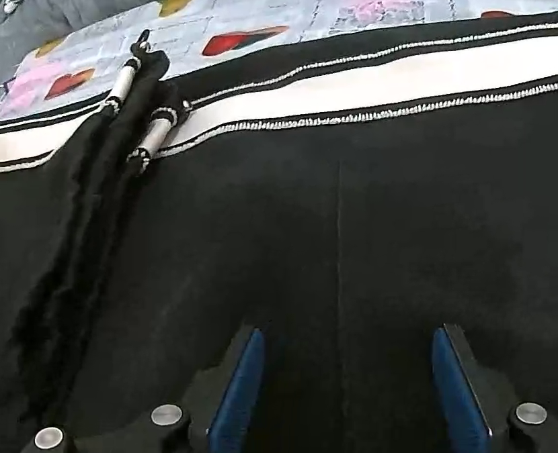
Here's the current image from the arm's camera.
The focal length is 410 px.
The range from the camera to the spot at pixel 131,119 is 20.7 centimetres.
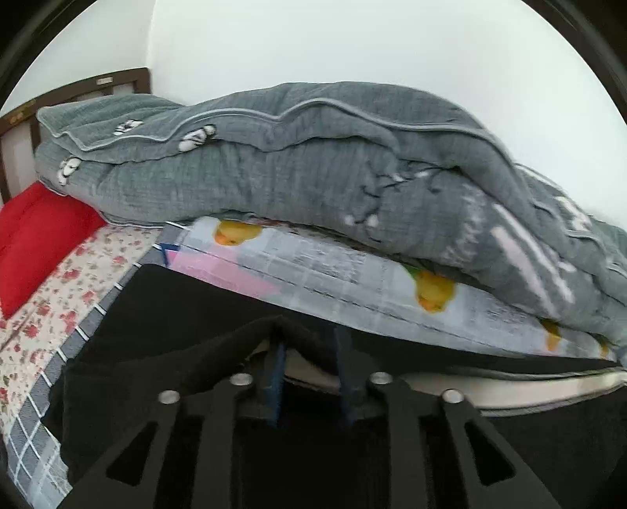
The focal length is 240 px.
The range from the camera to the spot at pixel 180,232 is 28.0 centimetres.
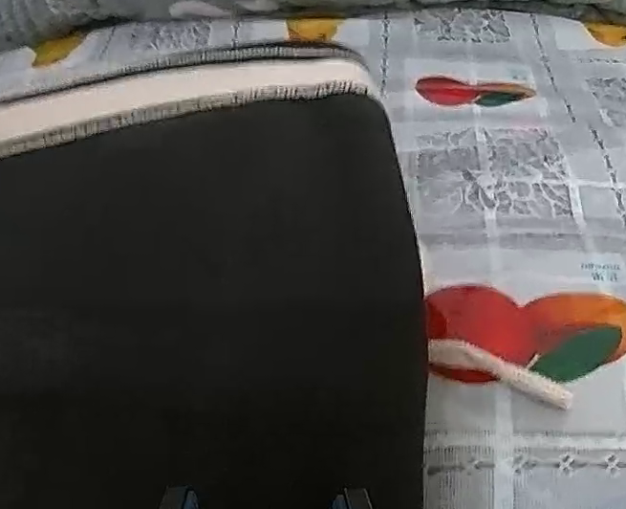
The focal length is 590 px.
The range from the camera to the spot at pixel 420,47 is 42.8 centimetres.
